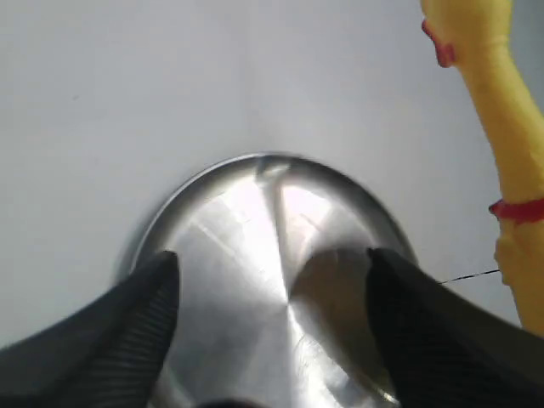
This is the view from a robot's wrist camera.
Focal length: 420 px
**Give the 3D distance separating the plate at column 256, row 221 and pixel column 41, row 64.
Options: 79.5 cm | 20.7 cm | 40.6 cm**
20.7 cm

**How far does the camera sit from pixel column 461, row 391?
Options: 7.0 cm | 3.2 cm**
7.0 cm

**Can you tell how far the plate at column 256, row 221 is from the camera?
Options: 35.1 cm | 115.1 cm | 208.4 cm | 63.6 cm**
35.1 cm

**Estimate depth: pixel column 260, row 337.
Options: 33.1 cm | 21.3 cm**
33.1 cm

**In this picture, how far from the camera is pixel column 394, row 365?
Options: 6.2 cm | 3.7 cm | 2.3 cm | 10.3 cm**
10.3 cm

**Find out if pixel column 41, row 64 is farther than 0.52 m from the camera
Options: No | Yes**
No

